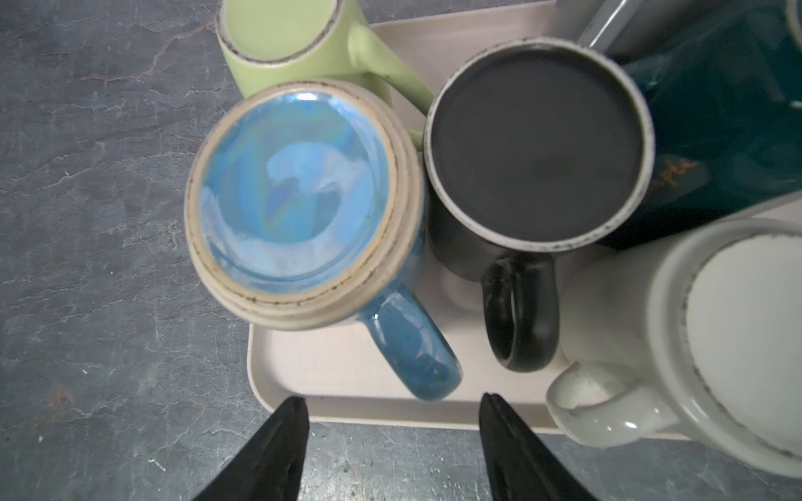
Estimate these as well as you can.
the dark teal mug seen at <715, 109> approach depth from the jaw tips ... 4.3 cm
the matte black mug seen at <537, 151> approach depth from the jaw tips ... 4.4 cm
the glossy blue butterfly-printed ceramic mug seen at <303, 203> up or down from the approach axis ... up
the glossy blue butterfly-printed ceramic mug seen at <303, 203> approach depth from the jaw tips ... 2.1 cm
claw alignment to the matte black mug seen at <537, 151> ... 5.2 cm to the right, 7.2 cm up
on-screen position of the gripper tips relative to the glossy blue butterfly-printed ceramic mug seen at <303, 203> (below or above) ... below
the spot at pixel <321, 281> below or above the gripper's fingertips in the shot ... above
